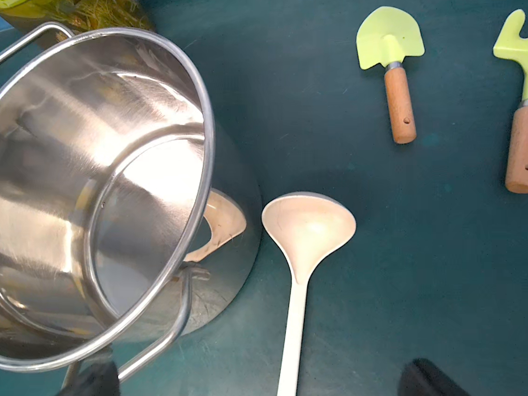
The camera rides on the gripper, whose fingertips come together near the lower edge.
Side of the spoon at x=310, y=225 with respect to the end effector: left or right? Right, judging by the image.
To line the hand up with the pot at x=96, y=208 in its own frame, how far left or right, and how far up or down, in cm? In gripper coordinates, pointing the fingers straight at the pot at x=96, y=208 calls for a shift of 22cm to the left and 11cm down.
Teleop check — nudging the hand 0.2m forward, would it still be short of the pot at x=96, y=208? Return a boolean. True
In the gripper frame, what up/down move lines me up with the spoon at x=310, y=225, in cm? The up/down offset of the spoon at x=310, y=225 from the tool axis, in gripper coordinates, is 7cm down.
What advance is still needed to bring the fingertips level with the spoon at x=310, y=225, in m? About 0.21m along the axis.
